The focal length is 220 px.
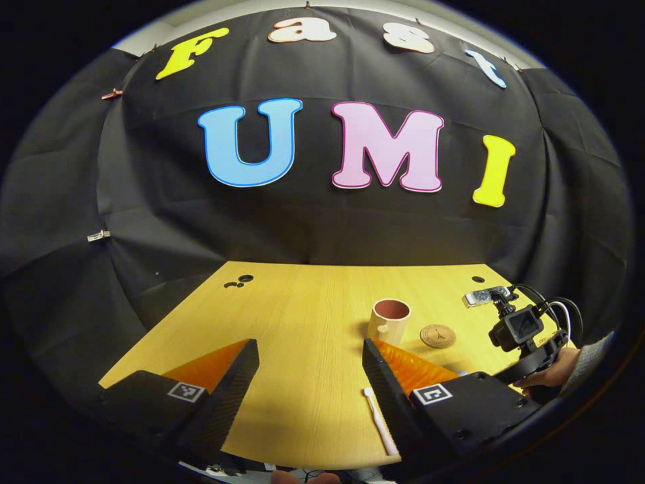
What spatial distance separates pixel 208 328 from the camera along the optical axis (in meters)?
0.421

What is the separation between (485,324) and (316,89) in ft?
2.807

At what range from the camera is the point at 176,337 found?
367mm

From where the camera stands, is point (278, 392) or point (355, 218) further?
point (355, 218)

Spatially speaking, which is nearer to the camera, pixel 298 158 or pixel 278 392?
pixel 278 392

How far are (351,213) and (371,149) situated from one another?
0.749 ft

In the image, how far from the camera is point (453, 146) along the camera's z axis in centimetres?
51.1

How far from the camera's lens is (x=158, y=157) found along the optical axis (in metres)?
0.530

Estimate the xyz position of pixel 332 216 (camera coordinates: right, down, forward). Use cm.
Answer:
(3.2, -9.1, 65.8)

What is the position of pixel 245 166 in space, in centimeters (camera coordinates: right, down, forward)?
(-22.2, -25.3, 56.7)

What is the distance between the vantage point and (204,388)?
0.068m

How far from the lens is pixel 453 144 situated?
507 millimetres

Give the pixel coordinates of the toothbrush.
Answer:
(379, 420)

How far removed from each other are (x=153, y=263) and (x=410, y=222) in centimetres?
95.5

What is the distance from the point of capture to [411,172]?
566mm

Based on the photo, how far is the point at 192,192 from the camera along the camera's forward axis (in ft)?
1.965

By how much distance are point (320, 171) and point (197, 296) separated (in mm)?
555

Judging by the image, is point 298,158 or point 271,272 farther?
point 271,272
